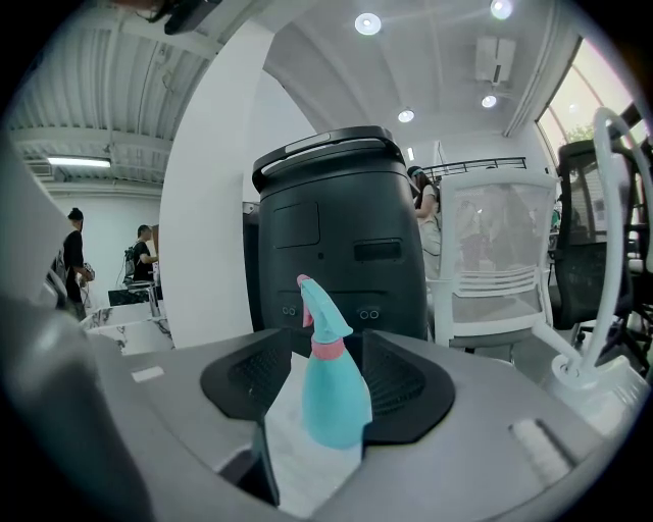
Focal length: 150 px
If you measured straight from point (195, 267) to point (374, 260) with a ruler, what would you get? 18.6 inches
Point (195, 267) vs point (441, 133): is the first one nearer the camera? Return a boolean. true
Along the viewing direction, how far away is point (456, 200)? 13.4 inches
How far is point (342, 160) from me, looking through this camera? 15.4 inches
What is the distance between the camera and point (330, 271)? 15.6 inches
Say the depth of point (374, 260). 14.6 inches
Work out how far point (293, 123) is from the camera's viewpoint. 71.0 inches
